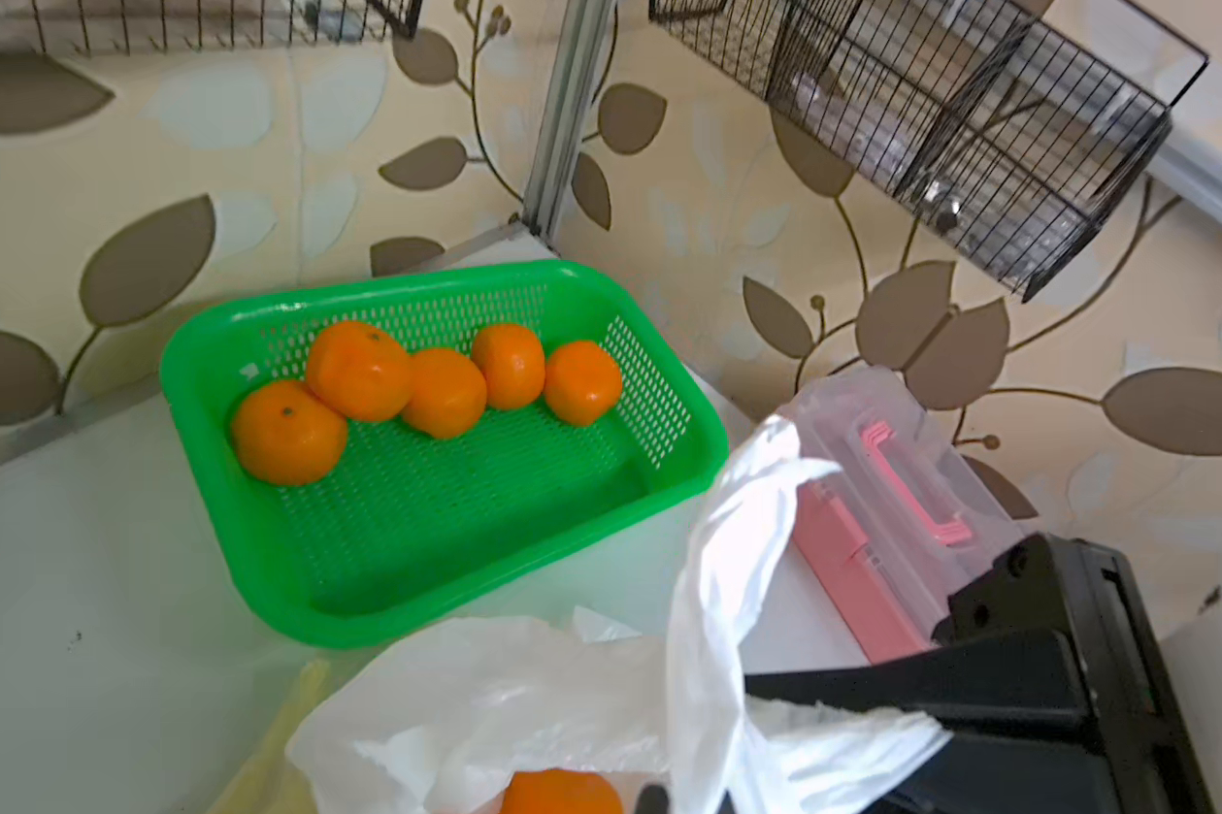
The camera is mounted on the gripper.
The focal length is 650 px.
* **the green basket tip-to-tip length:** 37.3 cm
